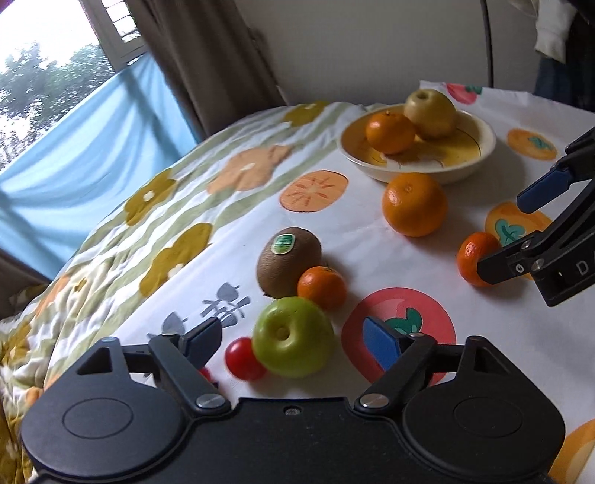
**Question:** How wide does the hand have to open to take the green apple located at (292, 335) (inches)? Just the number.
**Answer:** 2.0

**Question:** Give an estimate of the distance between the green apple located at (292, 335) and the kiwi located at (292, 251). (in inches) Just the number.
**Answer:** 3.1

